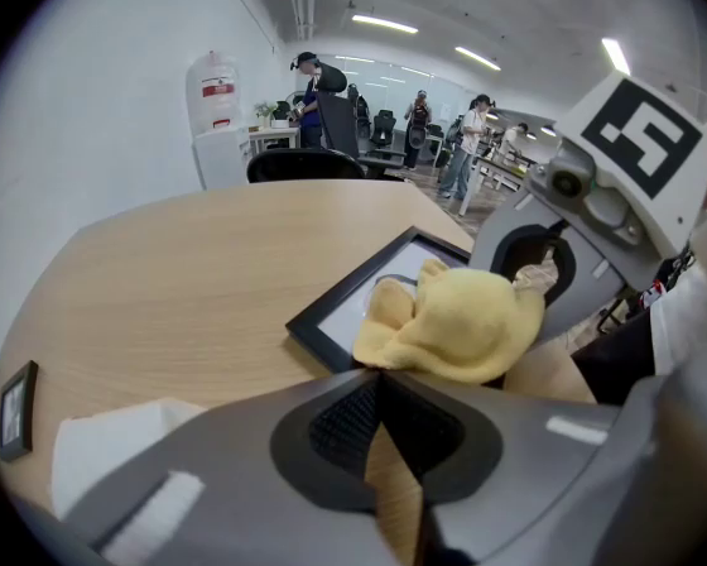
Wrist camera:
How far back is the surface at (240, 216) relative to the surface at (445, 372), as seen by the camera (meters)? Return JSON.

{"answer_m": 0.181}

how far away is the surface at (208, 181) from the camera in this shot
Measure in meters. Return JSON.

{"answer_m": 0.954}

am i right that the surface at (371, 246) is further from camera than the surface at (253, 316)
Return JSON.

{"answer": true}

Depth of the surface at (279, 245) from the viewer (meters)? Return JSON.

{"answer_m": 0.219}

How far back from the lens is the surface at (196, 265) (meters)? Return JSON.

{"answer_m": 0.188}

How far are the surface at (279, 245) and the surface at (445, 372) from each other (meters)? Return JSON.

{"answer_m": 0.210}

